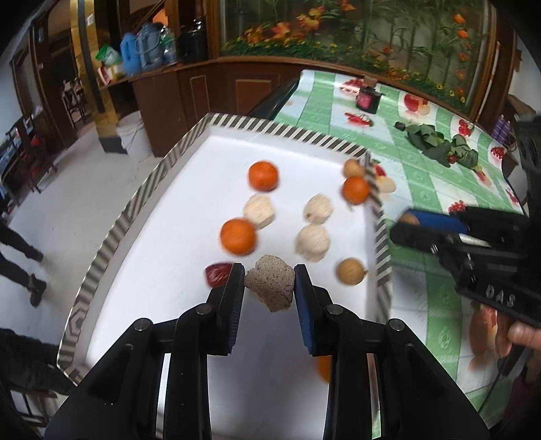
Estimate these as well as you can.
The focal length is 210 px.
> The direction from the white tray located at 176,159 to the wooden cabinet located at 216,88 in the image: down or up?
Up.
> The white tray located at 176,159: which way does the rough beige-brown fruit chunk have to move to get there, right or left?
Left.
> Toward which side of the frame must the dark jar be moved to get to the white tray located at 176,159? Say left or right.
Left.
> The dark jar: which way does the wooden cabinet located at 216,88 have to move to get there, right or left?
Right.
> Measured from the dark jar, is the rough beige-brown fruit chunk up or down in the camera frame?
Down.
> If the fingers spread to 4 cm, is the rough beige-brown fruit chunk narrow enough for them? Write 1 for yes and 0 for no.
1
